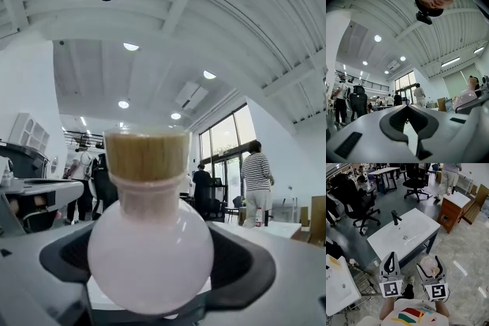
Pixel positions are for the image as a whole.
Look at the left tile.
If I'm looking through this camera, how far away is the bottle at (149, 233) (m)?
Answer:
Roughly 0.064 m.
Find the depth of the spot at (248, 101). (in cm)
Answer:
Roughly 368.7 cm.
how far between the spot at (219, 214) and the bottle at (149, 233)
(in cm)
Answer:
Roughly 218.1 cm.
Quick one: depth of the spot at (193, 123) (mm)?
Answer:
Roughly 6136 mm.
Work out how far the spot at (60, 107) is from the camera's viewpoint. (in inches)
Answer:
Roughly 193.4 in.
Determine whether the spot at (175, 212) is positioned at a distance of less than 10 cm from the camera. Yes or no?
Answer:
Yes.
